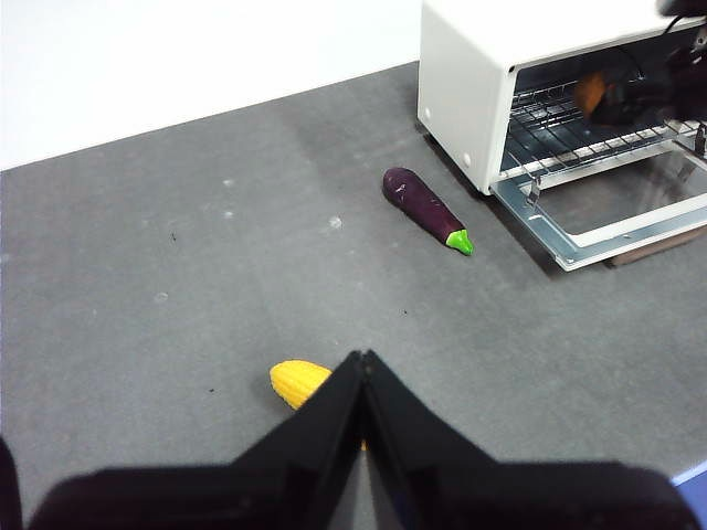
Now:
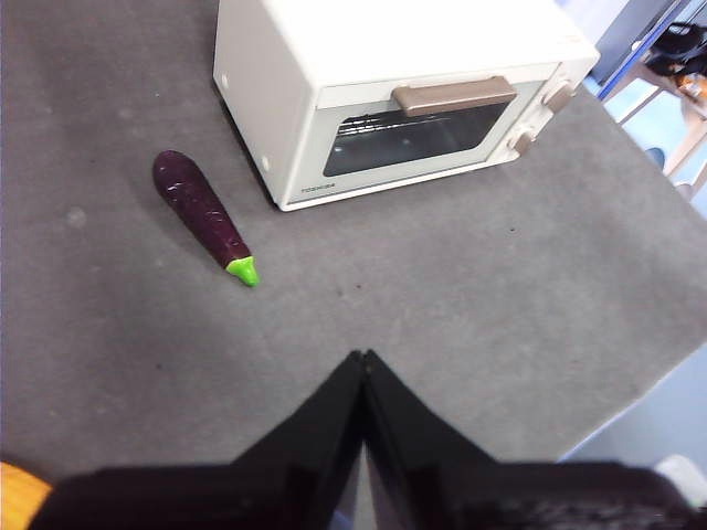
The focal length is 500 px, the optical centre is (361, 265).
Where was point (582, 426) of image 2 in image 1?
out of view
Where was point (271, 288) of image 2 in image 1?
[485, 255]
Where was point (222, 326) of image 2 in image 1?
[449, 283]
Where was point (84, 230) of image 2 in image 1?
[341, 229]
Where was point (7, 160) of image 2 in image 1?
[286, 194]
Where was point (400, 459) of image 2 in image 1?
on the gripper
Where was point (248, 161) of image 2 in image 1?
[451, 171]
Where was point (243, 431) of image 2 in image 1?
[479, 356]
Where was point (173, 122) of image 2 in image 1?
[392, 155]
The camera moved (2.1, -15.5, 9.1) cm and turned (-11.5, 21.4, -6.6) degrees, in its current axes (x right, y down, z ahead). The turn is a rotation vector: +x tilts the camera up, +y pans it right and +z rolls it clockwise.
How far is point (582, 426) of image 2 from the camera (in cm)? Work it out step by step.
Same point in image 1: out of view, so can't triangulate
Depth ~ 54.0 cm
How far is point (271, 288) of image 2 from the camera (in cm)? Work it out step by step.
Same point in image 1: (485, 255)
Lens distortion: small
Corrected for the turn = (485, 255) rotated by (11.5, -21.4, 6.6) degrees = (302, 157)
Shift in y = 157 - 288 = -131 px
Pixels from centre = 157 - 265 = -108 px
Depth = (focal length * move down - pixels from centre * move ahead) / shift = (500 * (-15.5) - (-108) * 9.1) / (-131) = (-7750 - (-982.8)) / (-131) = -6767.2 / (-131) = 51.7 cm
